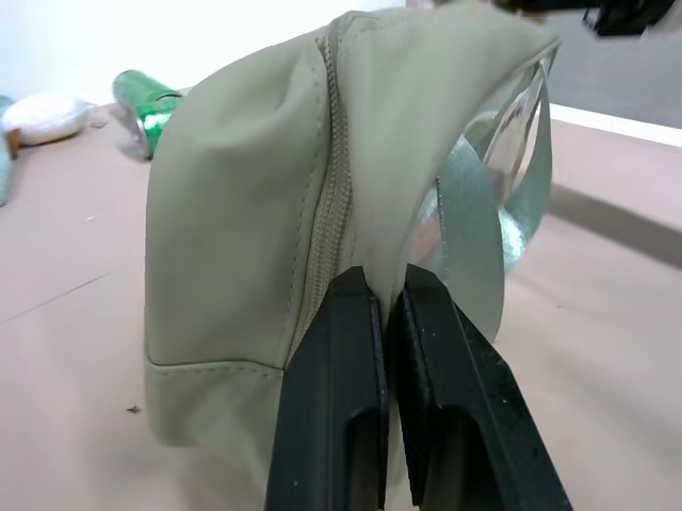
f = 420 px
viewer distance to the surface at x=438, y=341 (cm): 6.6
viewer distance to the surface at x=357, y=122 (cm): 9.2
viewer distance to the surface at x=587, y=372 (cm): 22.0
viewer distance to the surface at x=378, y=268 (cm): 8.1
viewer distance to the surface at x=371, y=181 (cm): 8.6
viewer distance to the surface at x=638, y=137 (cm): 54.8
